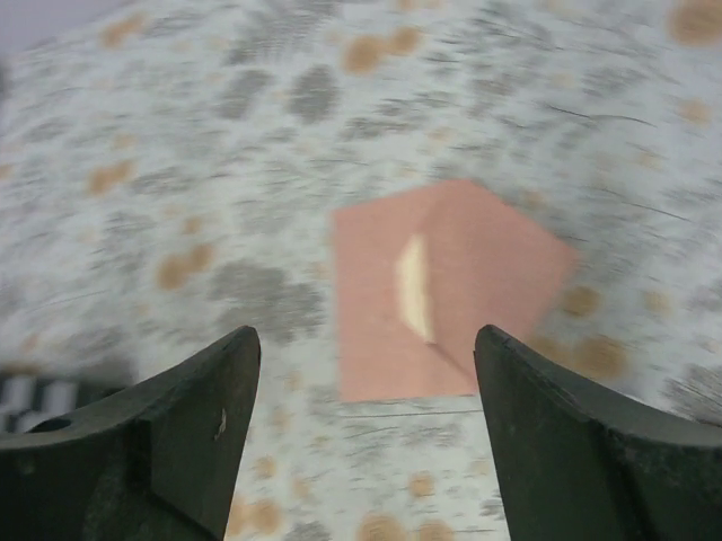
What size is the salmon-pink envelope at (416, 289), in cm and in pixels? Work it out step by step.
Real span ≈ 17.8 cm
Opposite edges: (337, 293), (563, 284)
Span in the image = sqrt((563 - 337)^2 + (293 - 284)^2) = 226 px
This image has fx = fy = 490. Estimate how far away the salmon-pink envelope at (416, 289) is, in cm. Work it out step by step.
Depth = focal length * real span / span in the image = 490 * 17.8 / 226 = 38.6 cm
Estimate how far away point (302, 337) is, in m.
0.420
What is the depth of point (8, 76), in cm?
72.7
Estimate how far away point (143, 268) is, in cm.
52.2
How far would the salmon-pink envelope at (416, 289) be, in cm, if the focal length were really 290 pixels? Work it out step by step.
Depth = focal length * real span / span in the image = 290 * 17.8 / 226 = 22.8 cm
